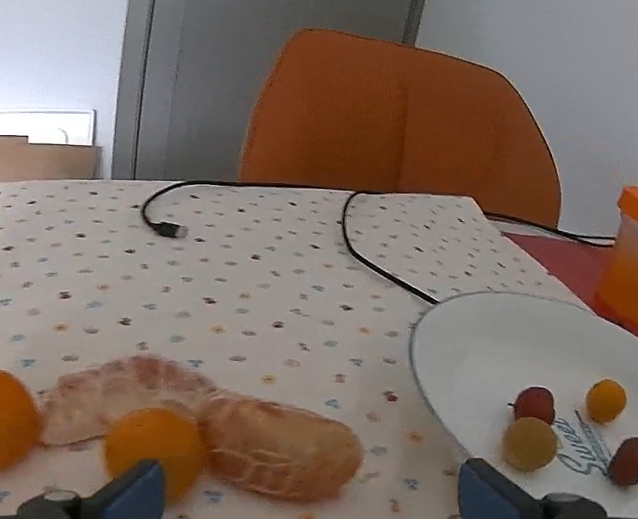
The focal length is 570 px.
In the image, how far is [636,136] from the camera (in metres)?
0.960

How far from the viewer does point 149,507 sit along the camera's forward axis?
0.121 meters

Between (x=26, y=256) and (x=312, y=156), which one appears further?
(x=312, y=156)

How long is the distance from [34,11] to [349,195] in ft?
4.265

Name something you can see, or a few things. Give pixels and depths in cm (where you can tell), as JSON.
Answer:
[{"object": "black cable", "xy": [402, 283]}, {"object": "white plate", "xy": [513, 342], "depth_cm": 33.3}, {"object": "orange chair", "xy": [398, 120], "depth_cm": 78.5}]

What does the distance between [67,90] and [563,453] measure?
1601 millimetres

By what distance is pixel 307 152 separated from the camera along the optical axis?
2.307ft

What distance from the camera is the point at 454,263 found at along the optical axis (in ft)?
1.557

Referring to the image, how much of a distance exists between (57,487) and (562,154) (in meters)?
1.200

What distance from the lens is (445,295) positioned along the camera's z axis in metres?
0.415

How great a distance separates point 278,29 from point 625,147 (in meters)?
1.039

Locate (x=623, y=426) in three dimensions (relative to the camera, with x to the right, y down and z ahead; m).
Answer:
(0.183, 0.095, 0.297)

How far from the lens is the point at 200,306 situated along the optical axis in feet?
1.103

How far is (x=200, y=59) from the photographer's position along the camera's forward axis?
5.142 ft

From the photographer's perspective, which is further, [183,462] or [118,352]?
[118,352]

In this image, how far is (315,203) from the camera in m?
0.533

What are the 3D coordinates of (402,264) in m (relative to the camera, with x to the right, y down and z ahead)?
(0.064, 0.003, 0.439)

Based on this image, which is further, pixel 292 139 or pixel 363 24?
pixel 363 24
